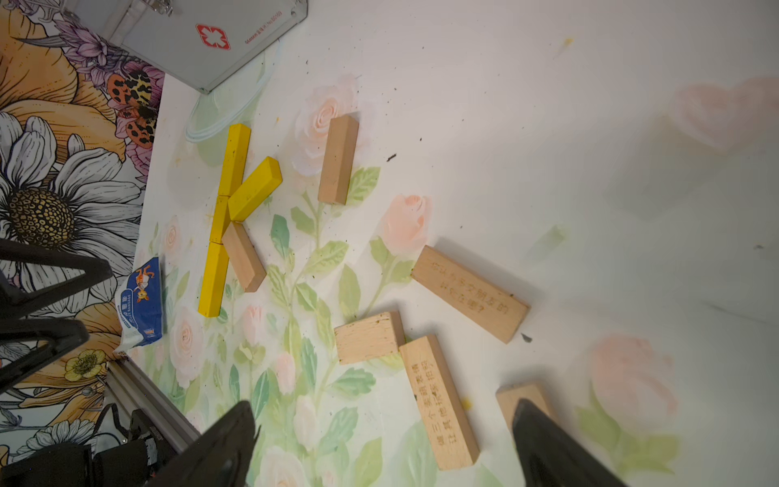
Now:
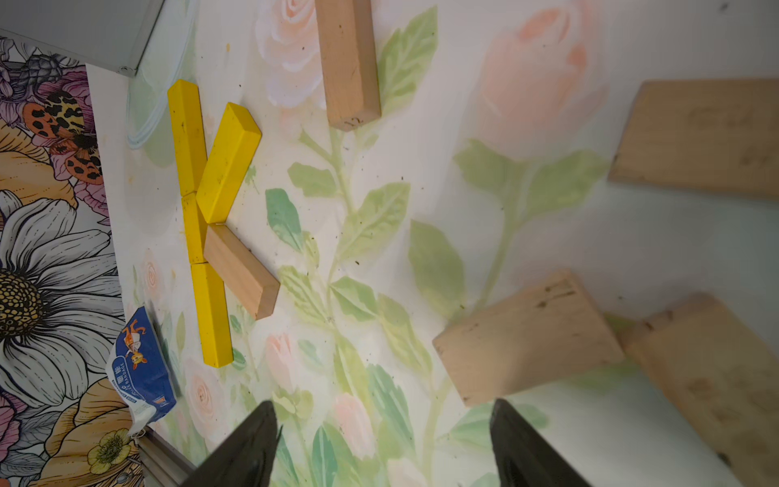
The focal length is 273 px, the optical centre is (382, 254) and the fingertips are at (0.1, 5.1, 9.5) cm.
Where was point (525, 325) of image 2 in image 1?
[369, 329]
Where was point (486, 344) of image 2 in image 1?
[354, 334]
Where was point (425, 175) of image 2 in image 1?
[356, 244]
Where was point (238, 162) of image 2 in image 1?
[262, 192]
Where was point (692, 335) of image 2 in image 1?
[417, 346]
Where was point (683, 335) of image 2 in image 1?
[414, 345]
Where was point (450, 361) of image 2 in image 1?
[338, 340]
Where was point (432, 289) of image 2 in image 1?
[344, 302]
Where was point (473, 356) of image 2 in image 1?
[347, 339]
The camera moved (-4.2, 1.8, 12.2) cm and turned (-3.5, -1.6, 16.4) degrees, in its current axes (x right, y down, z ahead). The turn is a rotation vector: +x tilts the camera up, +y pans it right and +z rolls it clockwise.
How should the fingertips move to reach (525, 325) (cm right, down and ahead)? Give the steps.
Match in image 1: (369, 329)
Lens distortion: small
With the camera's turn undone = (369, 329) rotated by (3.5, 1.6, -16.4) degrees = (396, 311)
Parallax in x = 396 − 525 = -129 px
Pixels from centre = 396 − 382 = 14 px
Depth = (focal length × move right − pixels from centre × move ahead) / parallax = (273 × (-4.2) − 14 × 12.2) / (-129) = (-1146.6 − 170.8) / (-129) = -1317.4 / (-129) = 10.2 cm
Right of the camera ≈ 5.4 cm
Down from the camera ≈ 2.5 cm
Offset = (right, down, depth) − fingertips = (5.4, 2.5, 10.2) − (0.1, 5.1, 9.5) = (5.3, -2.6, 0.7) cm
Between the fingers? no
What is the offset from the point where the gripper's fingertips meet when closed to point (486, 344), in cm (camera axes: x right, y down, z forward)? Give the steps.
Match in image 1: (354, 334)
Lens distortion: small
With the camera's turn undone = (354, 334) rotated by (3.5, 1.6, -16.4) degrees = (383, 320)
Parallax in x = 383 − 486 = -103 px
Pixels from centre = 383 − 382 = 1 px
Depth = (focal length × move right − pixels from centre × move ahead) / parallax = (273 × (-4.2) − 1 × 12.2) / (-103) = (-1146.6 − 12.2) / (-103) = -1158.8 / (-103) = 11.3 cm
Right of the camera ≈ 4.3 cm
Down from the camera ≈ 3.5 cm
Offset = (right, down, depth) − fingertips = (4.3, 3.5, 11.3) − (0.1, 5.1, 9.5) = (4.2, -1.6, 1.8) cm
Between the fingers? no
